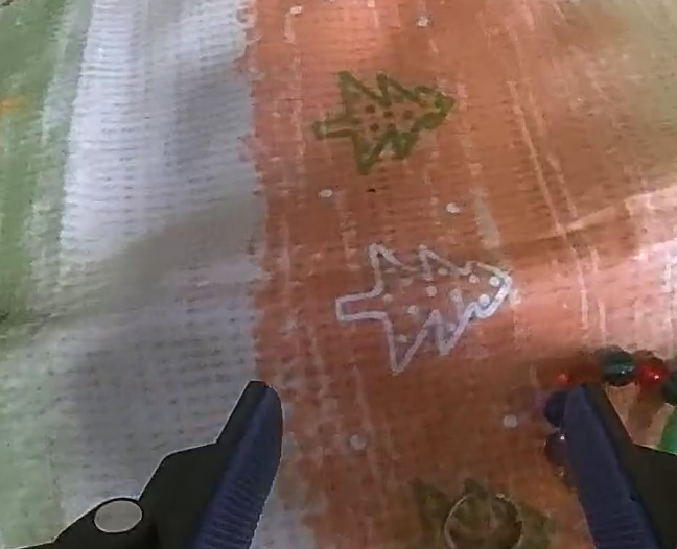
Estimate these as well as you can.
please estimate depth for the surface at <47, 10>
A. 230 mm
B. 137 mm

A

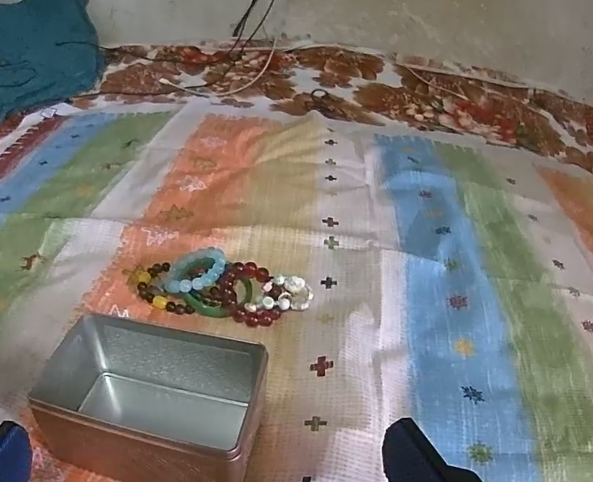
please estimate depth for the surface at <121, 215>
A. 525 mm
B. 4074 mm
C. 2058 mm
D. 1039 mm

A

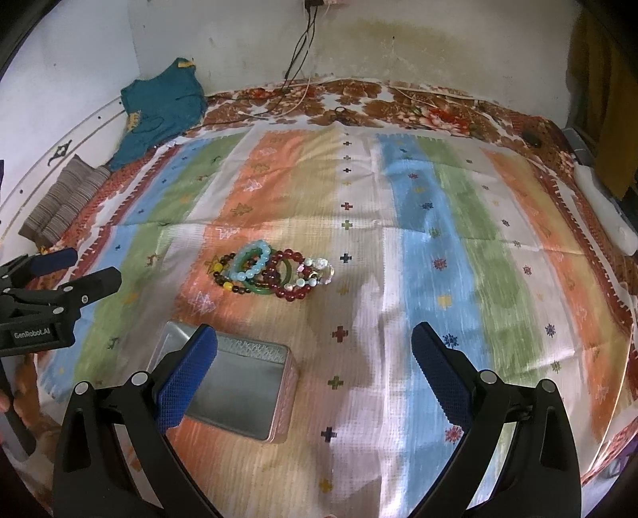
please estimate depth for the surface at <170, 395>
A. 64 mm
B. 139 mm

A

